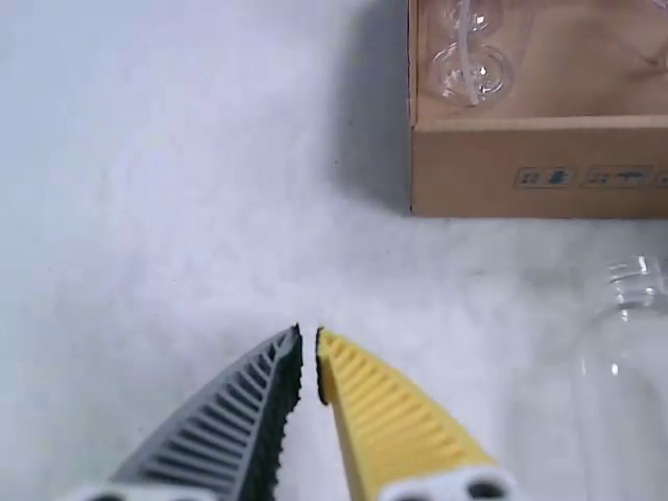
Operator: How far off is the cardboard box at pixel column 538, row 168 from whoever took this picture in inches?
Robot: 6.4 inches
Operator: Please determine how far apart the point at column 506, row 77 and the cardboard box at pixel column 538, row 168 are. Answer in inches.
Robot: 3.3 inches
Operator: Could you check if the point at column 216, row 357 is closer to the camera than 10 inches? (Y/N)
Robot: Y
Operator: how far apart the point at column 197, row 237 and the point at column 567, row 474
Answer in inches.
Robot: 6.6 inches
